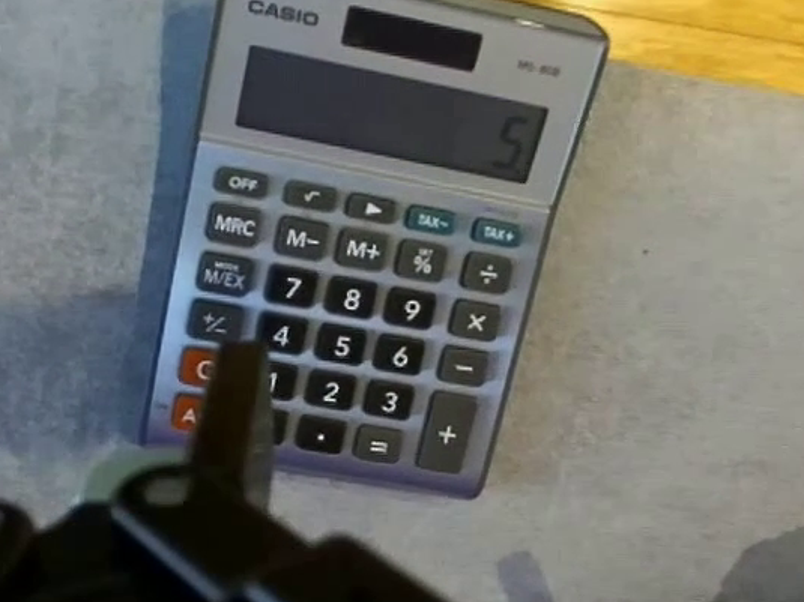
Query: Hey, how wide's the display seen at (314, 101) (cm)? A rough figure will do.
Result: ~2 centimetres
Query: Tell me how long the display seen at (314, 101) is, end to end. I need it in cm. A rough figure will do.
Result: ~8 centimetres
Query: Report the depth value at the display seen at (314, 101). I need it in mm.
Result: ~295 millimetres
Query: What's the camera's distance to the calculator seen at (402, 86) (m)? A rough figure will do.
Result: ~0.30 metres
